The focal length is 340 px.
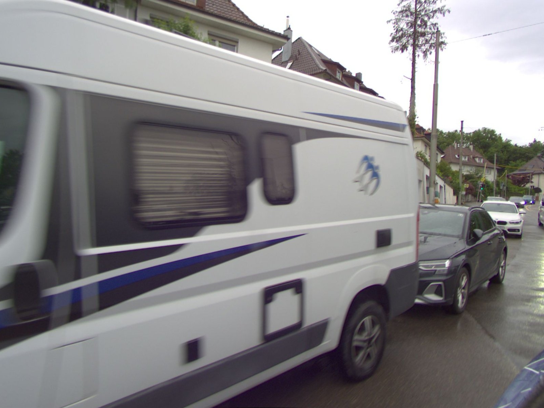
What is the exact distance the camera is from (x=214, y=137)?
6.27 feet

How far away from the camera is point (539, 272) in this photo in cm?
756

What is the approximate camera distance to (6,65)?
1301 mm

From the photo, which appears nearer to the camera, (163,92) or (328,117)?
(163,92)

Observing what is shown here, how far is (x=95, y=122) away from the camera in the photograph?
1478mm

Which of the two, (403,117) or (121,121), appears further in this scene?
(403,117)

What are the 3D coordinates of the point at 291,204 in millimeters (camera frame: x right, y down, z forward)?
(126, 4, 2170)

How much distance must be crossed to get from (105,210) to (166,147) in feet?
1.76

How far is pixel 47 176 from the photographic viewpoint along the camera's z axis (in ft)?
4.31

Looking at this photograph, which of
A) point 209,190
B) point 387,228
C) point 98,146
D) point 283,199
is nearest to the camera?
point 98,146

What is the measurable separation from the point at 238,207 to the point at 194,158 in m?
0.38

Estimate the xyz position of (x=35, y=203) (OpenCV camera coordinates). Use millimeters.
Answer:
(-945, 0, 1321)

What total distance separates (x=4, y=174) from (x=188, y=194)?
81 centimetres

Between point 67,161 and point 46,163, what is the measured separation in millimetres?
77

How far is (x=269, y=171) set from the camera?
2.16 metres

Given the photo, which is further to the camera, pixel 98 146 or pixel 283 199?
pixel 283 199

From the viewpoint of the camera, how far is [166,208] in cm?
182

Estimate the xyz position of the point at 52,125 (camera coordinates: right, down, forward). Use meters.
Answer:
(-0.89, -0.31, 1.35)

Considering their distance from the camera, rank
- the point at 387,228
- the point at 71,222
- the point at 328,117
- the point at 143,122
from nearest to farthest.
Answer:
the point at 71,222
the point at 143,122
the point at 328,117
the point at 387,228

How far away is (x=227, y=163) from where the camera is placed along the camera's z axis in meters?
2.07

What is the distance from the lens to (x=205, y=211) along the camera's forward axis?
198 centimetres

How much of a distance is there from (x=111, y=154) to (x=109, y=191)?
164mm

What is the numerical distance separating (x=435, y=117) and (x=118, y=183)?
20512mm
